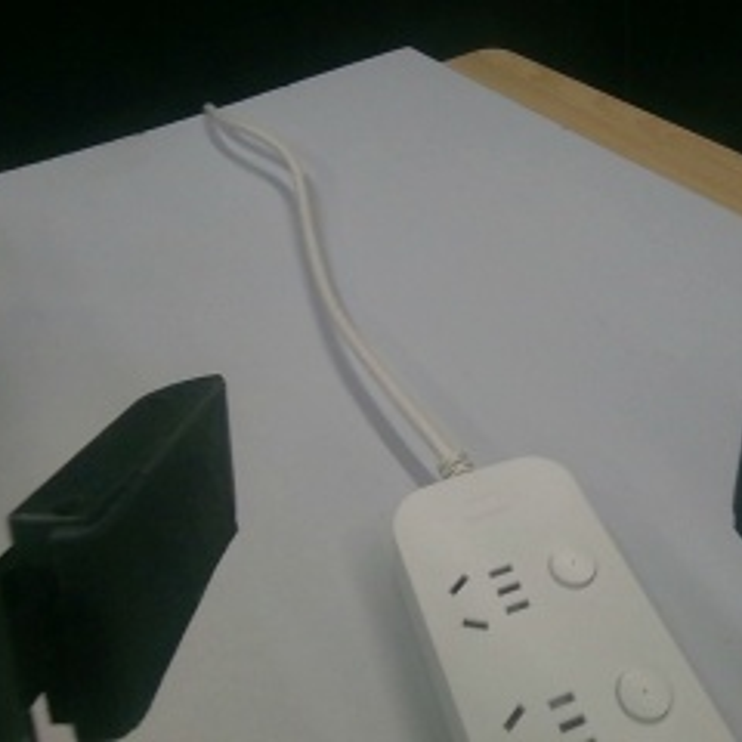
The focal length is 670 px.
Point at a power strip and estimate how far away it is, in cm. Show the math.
Pixel: (551, 656)
Edge pixels: (435, 664), (642, 591)
Size in pixels = √((642 - 435)² + (664 - 591)²) = 219 px
Actual size ≈ 6.7 cm
Distance from the camera = focal length × actual size / size in pixels = 670 × 6.7 / 219 = 20.5 cm
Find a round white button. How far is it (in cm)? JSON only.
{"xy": [644, 687], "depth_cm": 18.6}
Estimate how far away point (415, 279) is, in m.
0.368
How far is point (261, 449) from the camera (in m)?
0.289
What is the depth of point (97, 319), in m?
0.352
